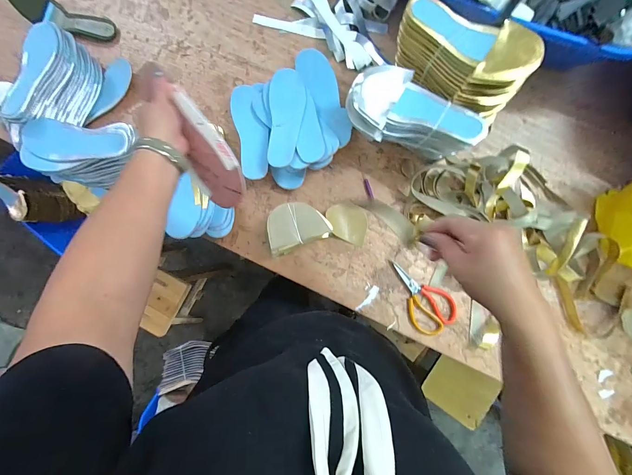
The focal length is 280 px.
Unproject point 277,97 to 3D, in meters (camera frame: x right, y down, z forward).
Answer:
(-0.089, -0.326, 0.664)

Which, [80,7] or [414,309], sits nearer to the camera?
[414,309]

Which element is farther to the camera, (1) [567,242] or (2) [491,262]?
(1) [567,242]

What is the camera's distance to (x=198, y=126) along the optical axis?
418mm

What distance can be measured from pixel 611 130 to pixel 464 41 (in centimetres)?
48.6

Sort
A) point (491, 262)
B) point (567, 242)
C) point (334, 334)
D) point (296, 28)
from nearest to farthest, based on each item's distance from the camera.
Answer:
point (491, 262), point (334, 334), point (567, 242), point (296, 28)

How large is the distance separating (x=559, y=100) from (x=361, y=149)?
531 millimetres

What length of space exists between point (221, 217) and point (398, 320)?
480 millimetres

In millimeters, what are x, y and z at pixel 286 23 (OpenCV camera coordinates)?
(-77, -566, 754)

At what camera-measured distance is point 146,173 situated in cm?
36.3

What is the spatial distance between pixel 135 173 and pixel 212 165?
10.9 cm

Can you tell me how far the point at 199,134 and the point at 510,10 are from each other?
65.7 cm

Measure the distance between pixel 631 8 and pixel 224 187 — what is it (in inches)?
32.51

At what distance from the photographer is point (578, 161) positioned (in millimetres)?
724

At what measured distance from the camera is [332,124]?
0.65m

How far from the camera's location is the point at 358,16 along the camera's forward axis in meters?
0.74

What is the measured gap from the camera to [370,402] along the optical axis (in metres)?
0.21

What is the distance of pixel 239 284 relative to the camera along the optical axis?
1.40 metres

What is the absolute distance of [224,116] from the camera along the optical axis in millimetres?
731

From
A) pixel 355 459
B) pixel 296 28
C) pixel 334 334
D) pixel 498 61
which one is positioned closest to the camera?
pixel 355 459

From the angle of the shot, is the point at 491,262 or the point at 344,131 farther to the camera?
the point at 344,131

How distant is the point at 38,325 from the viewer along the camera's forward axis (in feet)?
0.82

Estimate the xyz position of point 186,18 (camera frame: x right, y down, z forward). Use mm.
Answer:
(-350, -593, 770)
